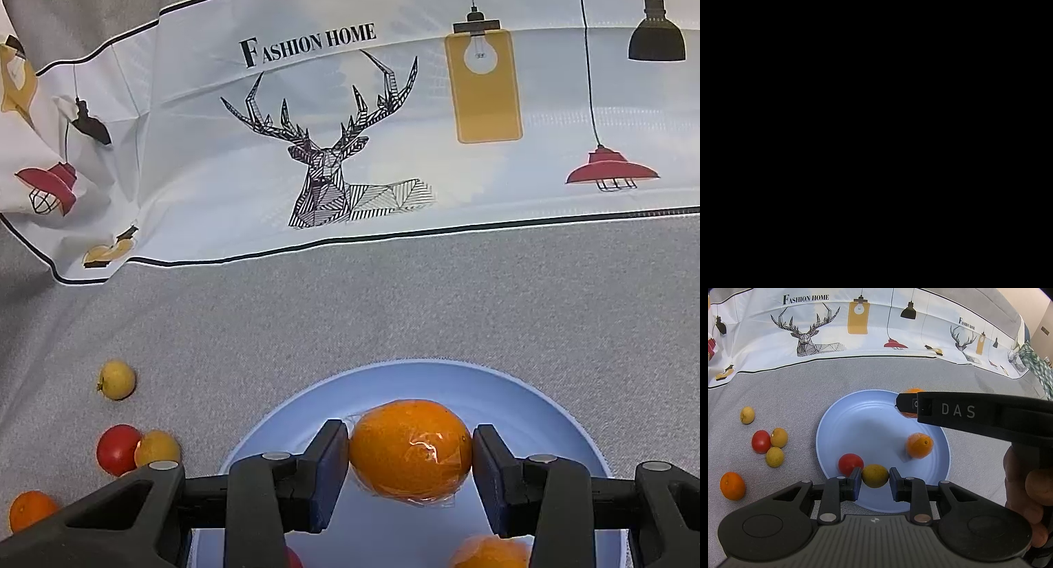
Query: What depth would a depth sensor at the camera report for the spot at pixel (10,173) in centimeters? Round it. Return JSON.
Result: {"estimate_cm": 40}
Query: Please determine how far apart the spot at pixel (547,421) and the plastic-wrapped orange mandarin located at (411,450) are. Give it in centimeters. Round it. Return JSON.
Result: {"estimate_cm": 13}
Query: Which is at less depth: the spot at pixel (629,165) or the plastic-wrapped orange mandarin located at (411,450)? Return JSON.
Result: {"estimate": "plastic-wrapped orange mandarin located at (411,450)"}
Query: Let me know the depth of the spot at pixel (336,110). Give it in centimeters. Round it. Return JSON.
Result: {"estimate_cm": 49}
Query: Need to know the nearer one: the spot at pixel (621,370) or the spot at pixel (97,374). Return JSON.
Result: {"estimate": "spot at pixel (621,370)"}
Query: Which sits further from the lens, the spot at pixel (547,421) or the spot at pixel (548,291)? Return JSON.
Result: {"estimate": "spot at pixel (548,291)"}
